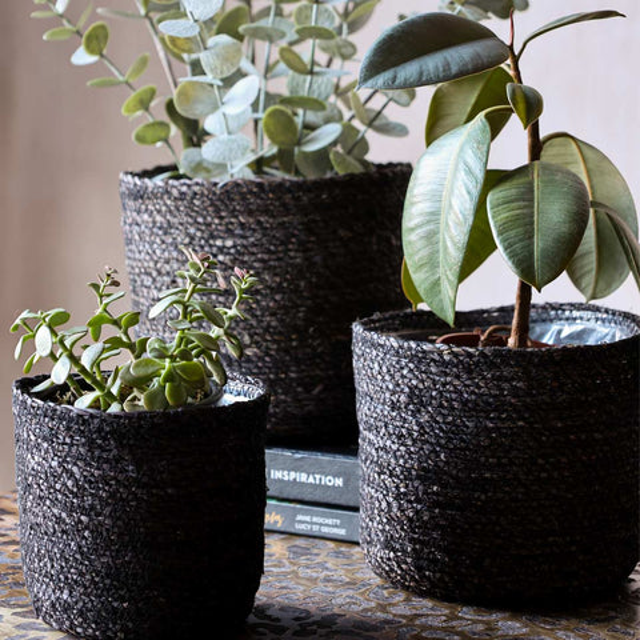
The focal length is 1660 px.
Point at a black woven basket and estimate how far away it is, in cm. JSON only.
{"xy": [294, 268], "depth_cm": 127.3}
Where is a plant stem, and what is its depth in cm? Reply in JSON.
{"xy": [522, 287], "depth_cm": 113.4}
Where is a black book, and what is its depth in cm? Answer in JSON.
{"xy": [312, 520], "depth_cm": 126.6}
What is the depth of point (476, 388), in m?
1.077
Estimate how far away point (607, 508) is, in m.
1.105
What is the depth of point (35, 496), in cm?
105.5
